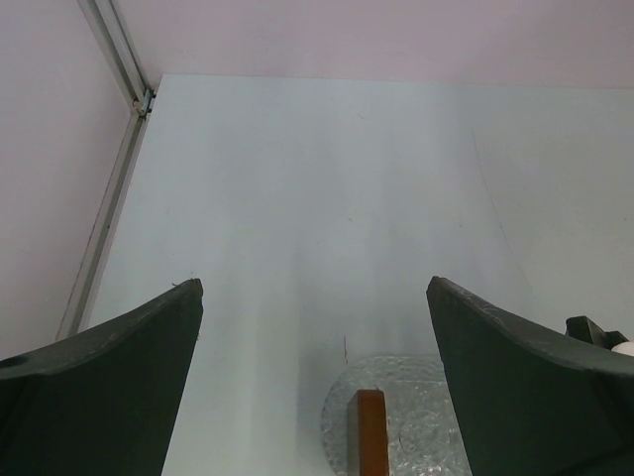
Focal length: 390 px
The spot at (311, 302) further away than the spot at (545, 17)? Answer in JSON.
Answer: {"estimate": false}
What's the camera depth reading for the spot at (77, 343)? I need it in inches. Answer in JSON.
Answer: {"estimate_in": 3.5}
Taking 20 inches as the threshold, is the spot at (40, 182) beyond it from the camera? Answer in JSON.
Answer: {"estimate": false}
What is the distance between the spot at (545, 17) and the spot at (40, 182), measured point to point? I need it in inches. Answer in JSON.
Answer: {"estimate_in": 23.6}
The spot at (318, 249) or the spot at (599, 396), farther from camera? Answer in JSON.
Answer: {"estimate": "spot at (318, 249)"}
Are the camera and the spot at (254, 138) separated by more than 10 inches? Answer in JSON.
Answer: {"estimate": true}
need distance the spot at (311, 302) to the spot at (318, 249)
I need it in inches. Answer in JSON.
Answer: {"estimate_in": 2.4}
